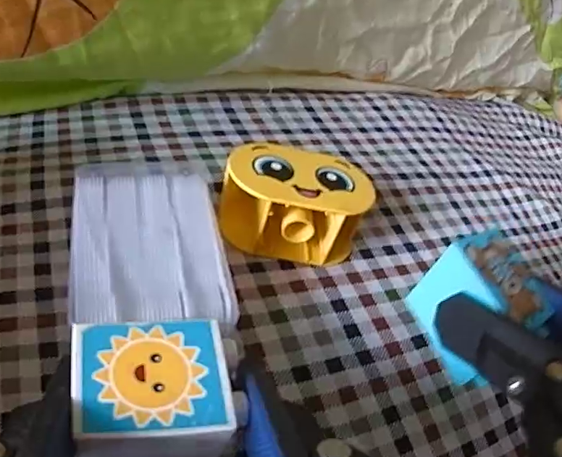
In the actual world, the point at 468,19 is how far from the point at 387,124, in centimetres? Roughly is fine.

~12 centimetres

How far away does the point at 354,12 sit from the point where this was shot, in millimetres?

~252 millimetres

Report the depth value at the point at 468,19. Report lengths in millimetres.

~304 millimetres

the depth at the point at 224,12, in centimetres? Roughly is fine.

~21 centimetres

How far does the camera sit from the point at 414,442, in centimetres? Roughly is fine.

~14 centimetres

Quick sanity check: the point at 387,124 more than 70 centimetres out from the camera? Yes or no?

no

